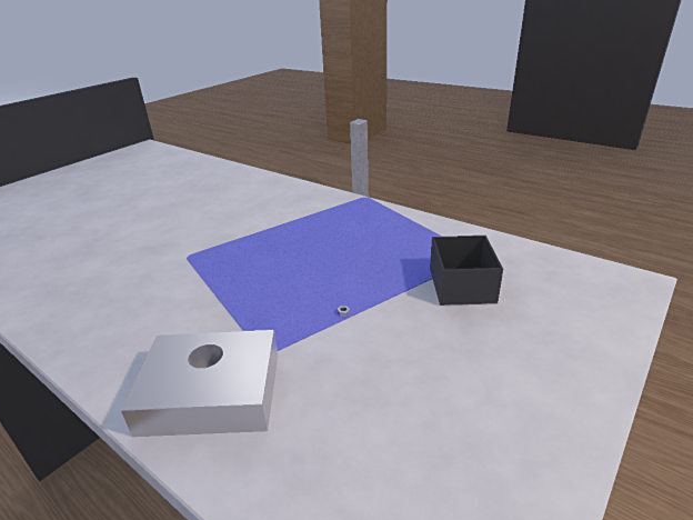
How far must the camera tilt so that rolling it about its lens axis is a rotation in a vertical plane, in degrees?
approximately 32 deg

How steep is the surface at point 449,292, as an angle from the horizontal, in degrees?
approximately 90 deg

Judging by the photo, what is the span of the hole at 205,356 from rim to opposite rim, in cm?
approximately 3 cm

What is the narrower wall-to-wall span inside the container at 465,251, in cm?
approximately 6 cm

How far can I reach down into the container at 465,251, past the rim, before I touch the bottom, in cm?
approximately 5 cm

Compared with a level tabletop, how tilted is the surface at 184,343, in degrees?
approximately 0 deg

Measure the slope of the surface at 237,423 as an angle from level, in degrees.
approximately 90 deg

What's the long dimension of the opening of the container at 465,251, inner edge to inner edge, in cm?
approximately 8 cm

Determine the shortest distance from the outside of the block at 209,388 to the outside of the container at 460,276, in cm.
approximately 20 cm

